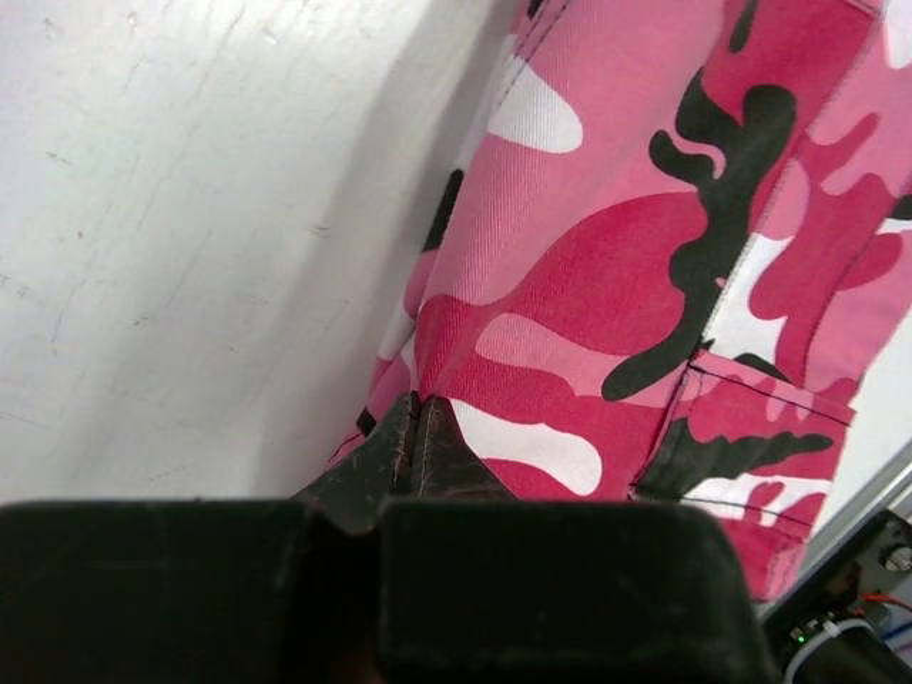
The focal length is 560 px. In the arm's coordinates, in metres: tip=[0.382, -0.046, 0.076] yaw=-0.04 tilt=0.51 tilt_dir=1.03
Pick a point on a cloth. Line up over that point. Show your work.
Cloth: pixel (613, 257)
Spot straight below the gripper: (396, 343)
Error right in the image ≈ 0.072 m
Error up in the image ≈ 0.027 m
Image right, in the arm's axes = (cos(yaw), sin(yaw)) = (cos(-0.04), sin(-0.04)) = (0.999, -0.040)
Image up, in the arm's axes = (-sin(yaw), cos(yaw)) = (0.040, 0.999)
Move = error right * image right + error up * image up = 0.072 * (0.999, -0.040) + 0.027 * (0.040, 0.999) = (0.073, 0.024) m
Goal = tip + move = (0.382, -0.046) + (0.073, 0.024) = (0.455, -0.022) m
Length of the move = sqrt(0.073^2 + 0.024^2) = 0.077 m
Lined up to begin with (within 0.02 m)? 0.077 >= 0.02, so no
